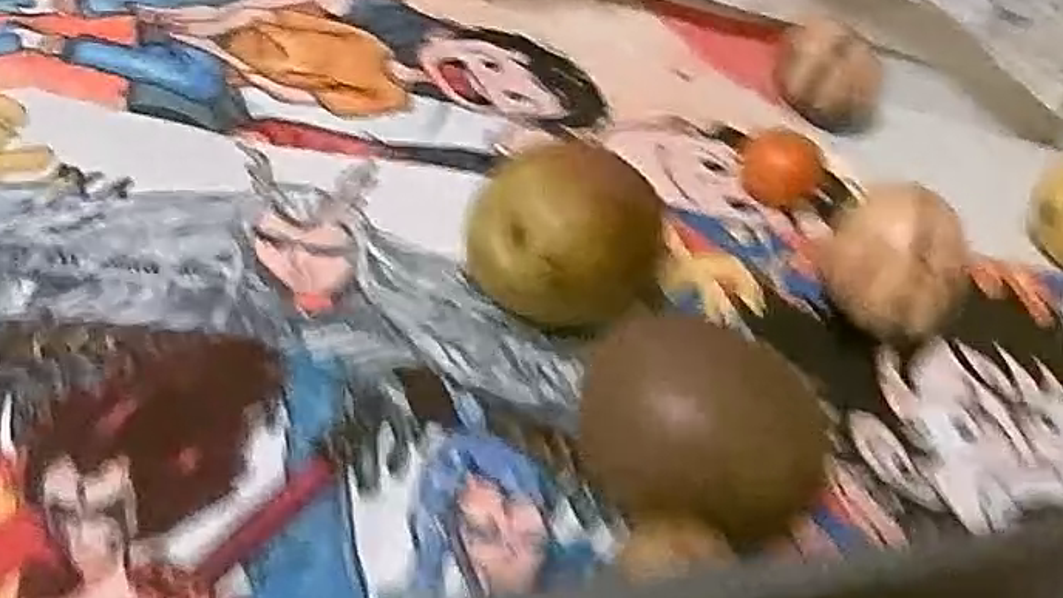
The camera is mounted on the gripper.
With image x growing to the right, if the target is the brown round fruit @ column 708, row 428 and the gripper is at the striped tan fruit @ column 896, row 263, is the error (target x minus gripper x) negative or positive?
Answer:
negative
Would turning the camera left swing it away from or toward the striped tan fruit @ column 896, row 263?
Answer:
away from
Does dragging the brown round fruit @ column 708, row 428 leftward take it away from the middle of the image?
Answer:
no
Cropping in from just one edge, from which edge, bottom or top, would the brown round fruit @ column 708, row 428 survive longer than the striped tan fruit @ column 896, row 263?
Answer:
top
